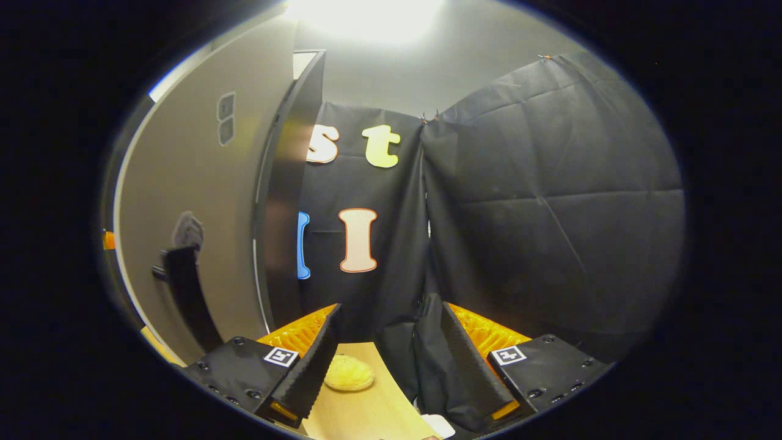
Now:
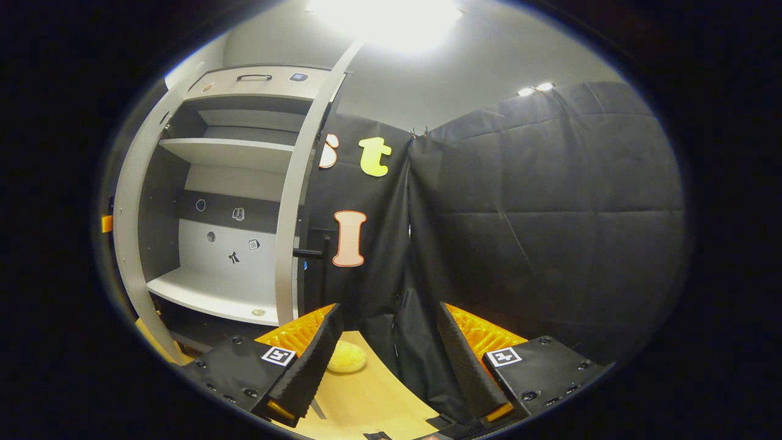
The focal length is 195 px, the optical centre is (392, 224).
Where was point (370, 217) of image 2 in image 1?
[381, 215]
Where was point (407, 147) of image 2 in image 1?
[419, 134]
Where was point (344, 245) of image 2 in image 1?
[353, 247]
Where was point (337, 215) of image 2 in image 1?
[342, 214]
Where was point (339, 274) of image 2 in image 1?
[349, 281]
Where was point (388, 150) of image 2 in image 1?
[397, 138]
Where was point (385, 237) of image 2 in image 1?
[400, 236]
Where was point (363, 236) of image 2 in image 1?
[374, 236]
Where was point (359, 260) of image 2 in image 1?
[371, 264]
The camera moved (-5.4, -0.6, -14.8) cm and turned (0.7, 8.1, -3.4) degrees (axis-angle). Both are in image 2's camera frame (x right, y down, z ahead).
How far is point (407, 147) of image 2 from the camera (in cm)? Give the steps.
Same point in image 1: (419, 134)
Lens distortion: too large to triangulate
Estimated depth ≈ 116.2 cm
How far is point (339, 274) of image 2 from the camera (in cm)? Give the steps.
Same point in image 1: (349, 281)
Lens distortion: too large to triangulate
Estimated depth ≈ 92.5 cm
